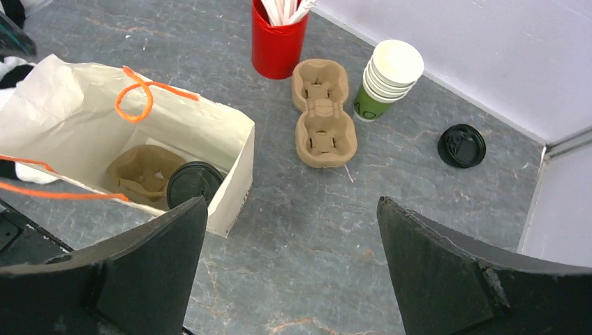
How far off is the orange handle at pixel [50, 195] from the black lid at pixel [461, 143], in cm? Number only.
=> 78.2
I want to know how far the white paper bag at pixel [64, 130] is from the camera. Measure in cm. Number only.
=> 34.6
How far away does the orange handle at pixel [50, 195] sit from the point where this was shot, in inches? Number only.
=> 20.0
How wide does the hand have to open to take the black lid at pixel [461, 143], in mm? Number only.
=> 96
